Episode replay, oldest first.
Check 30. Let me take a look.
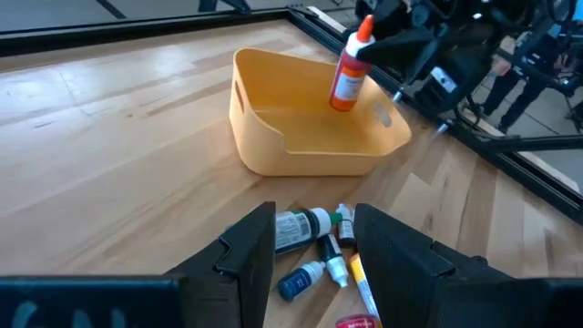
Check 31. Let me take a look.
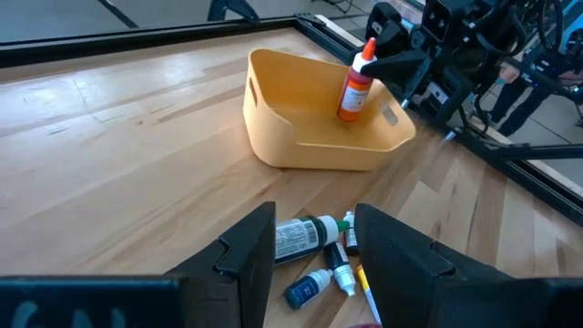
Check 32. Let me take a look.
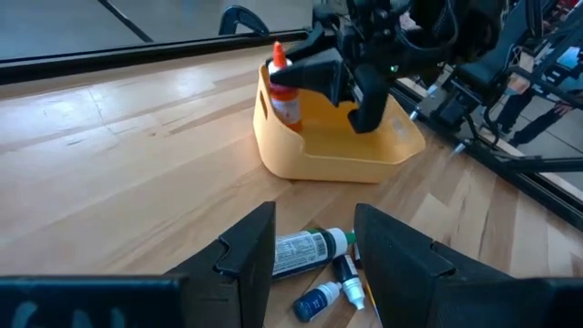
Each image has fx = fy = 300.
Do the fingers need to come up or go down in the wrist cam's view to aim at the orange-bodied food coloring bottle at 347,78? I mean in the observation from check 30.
Up.
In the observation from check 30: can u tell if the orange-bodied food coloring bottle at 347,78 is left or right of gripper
Right.
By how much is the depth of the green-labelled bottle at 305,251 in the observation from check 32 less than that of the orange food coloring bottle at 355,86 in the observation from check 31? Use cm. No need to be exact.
14 centimeters.
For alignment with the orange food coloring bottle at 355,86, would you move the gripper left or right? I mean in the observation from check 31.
Right.
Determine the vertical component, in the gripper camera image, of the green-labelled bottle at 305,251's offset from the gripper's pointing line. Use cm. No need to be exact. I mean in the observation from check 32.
Down by 10 centimeters.
